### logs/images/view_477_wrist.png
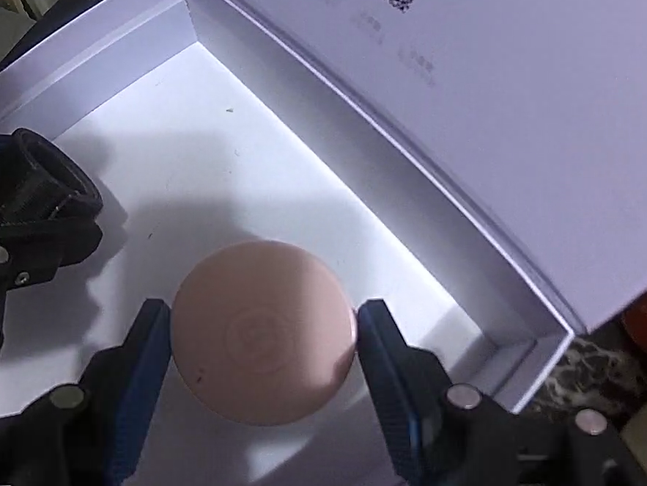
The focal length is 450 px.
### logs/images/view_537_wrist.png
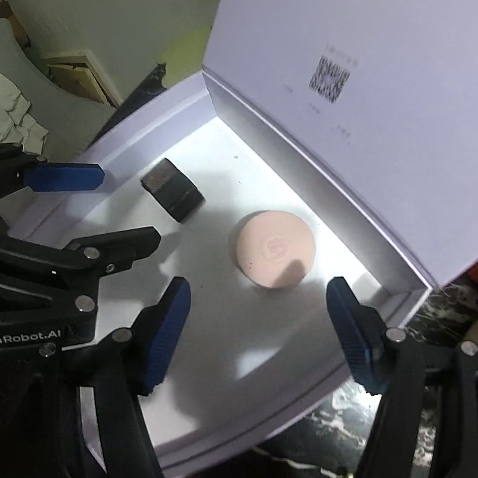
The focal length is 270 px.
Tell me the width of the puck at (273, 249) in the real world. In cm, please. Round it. 5 centimetres, roughly.
